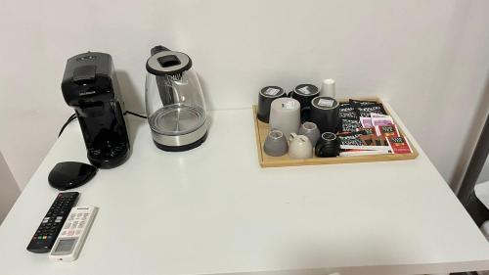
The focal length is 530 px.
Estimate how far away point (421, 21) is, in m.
1.28
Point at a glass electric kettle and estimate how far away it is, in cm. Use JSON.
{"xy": [174, 101], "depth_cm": 133.6}
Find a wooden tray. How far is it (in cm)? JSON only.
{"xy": [320, 160], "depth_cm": 117.9}
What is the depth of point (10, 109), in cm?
139.6
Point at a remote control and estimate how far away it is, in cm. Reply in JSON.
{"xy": [52, 223], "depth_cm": 105.4}
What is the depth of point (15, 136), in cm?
145.4
